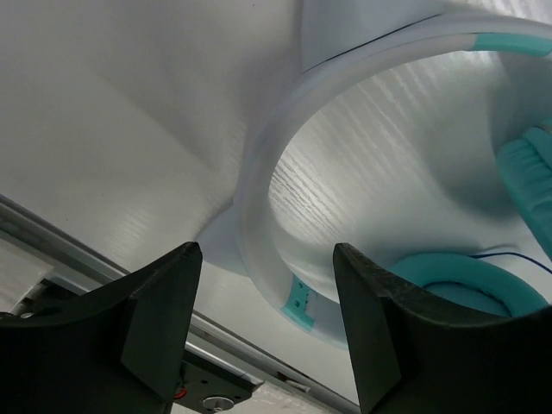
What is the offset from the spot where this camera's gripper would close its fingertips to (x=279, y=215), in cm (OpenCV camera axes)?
(0.6, -1.4, 3.9)

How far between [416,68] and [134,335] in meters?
0.141

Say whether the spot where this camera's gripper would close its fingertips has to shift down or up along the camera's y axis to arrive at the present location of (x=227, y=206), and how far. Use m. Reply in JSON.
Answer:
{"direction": "up", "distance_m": 0.019}

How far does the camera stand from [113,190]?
180mm

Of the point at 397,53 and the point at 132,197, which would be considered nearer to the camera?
the point at 397,53

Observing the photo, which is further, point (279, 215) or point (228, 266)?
point (228, 266)

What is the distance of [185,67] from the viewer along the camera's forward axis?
141mm

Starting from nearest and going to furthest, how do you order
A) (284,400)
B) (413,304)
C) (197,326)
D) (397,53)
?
(413,304), (397,53), (197,326), (284,400)

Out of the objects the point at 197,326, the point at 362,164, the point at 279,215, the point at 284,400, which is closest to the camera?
the point at 362,164

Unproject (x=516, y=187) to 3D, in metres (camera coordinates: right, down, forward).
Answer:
(0.093, -0.010, 0.131)

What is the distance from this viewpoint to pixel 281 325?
25.3 cm

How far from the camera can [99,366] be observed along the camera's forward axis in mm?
69

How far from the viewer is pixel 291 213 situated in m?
0.187

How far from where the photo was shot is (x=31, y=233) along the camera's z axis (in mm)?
201

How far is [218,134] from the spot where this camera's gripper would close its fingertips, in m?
0.058

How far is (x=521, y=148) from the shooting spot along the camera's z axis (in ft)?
0.434

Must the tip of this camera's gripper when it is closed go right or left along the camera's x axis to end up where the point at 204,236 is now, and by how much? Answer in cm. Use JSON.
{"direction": "left", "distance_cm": 3.8}

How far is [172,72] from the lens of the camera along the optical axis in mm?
142

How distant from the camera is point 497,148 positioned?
0.527 ft

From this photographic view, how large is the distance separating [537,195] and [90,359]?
144 millimetres

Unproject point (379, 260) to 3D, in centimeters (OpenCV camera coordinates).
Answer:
(6.2, 3.0, 20.9)

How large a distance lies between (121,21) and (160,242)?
4.65 inches

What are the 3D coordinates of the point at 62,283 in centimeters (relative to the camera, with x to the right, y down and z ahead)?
(-14.3, 4.7, 22.1)

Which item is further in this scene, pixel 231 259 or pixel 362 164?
pixel 231 259

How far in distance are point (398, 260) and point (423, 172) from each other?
2.50 inches

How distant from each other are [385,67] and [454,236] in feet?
0.407

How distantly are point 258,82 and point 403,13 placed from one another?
0.060 metres
